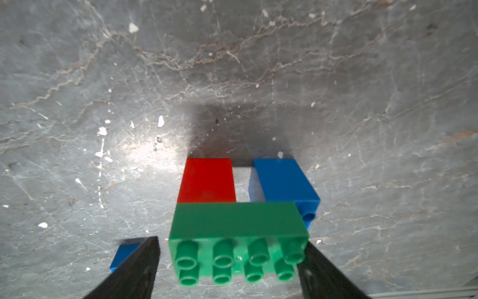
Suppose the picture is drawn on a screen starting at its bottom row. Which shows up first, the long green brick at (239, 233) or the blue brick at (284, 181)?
the long green brick
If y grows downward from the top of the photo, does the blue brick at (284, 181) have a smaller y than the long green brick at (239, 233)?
yes
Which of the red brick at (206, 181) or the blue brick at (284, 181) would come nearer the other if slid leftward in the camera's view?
the blue brick
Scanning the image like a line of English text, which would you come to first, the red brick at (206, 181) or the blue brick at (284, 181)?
the red brick
